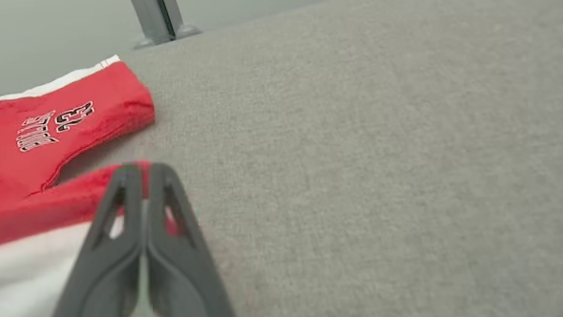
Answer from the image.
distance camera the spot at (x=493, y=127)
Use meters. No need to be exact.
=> 0.25 m.
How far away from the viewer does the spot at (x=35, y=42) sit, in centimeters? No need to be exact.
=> 66 cm.
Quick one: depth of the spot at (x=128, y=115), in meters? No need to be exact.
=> 0.29 m.
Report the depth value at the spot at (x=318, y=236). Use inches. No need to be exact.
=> 9 in.
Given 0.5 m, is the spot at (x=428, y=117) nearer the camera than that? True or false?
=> True.
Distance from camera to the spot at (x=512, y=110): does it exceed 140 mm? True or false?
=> True.
